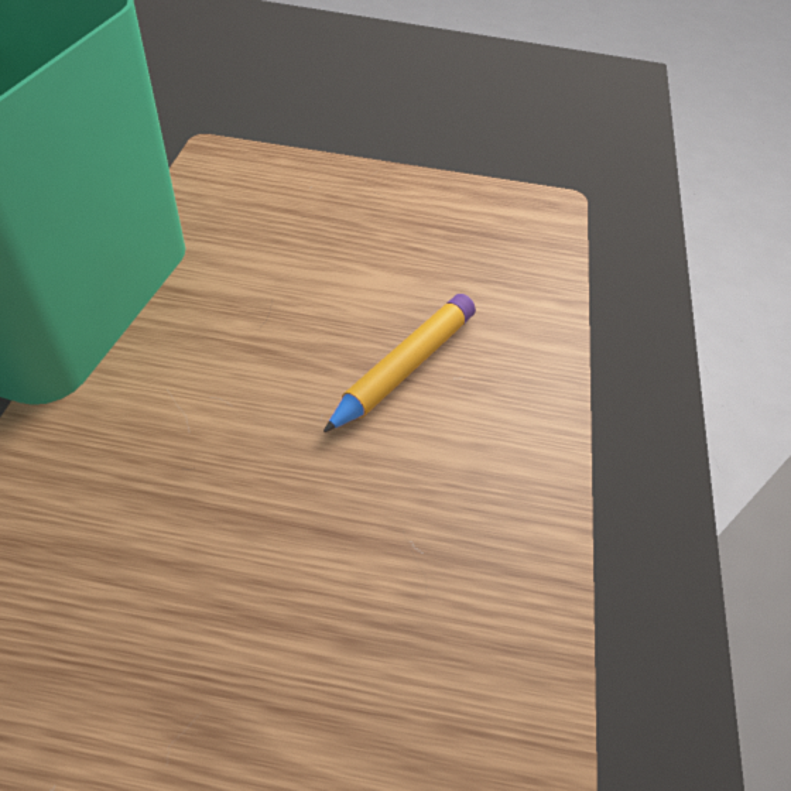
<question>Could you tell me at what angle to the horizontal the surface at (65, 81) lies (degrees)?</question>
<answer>90</answer>
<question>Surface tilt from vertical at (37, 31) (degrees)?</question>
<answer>0</answer>
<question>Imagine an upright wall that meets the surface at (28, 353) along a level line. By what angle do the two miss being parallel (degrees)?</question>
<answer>0</answer>
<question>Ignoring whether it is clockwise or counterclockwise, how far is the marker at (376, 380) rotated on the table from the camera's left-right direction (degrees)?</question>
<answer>52</answer>
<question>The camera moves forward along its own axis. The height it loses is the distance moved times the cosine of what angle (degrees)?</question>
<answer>39</answer>
